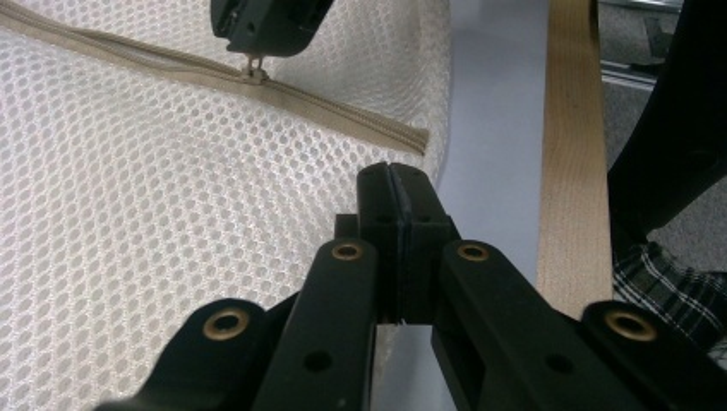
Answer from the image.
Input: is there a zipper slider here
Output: yes
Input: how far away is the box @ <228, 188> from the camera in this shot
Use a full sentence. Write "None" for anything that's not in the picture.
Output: None
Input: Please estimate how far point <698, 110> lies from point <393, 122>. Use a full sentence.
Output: Measured point to point, point <698, 110> and point <393, 122> are 21.9 centimetres apart.
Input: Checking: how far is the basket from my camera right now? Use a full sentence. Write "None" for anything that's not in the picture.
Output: None
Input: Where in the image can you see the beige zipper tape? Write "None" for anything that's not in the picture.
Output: <343, 112>
